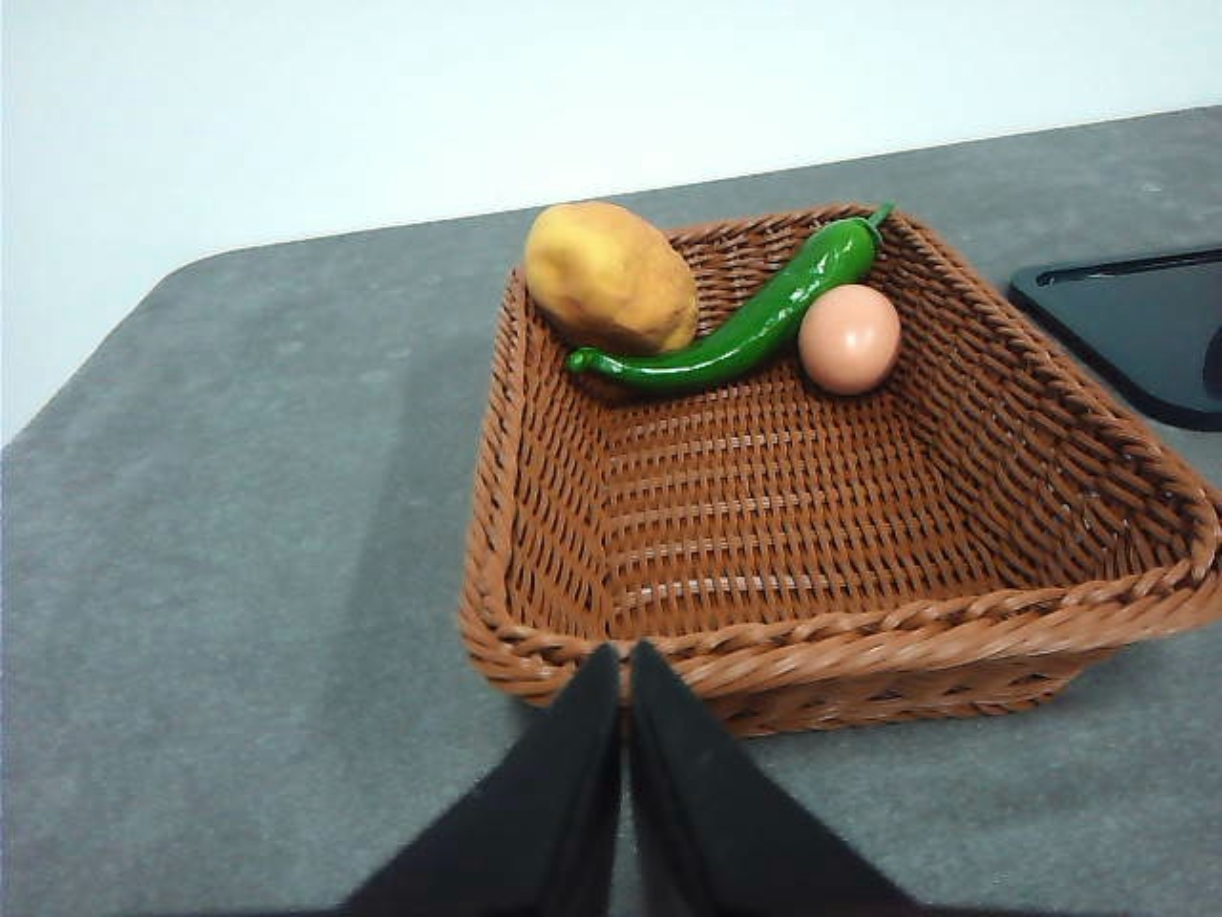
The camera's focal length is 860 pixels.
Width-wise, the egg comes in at 0.04 meters.
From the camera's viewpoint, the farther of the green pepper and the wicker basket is the green pepper.
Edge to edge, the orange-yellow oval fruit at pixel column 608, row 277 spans 0.07 meters.
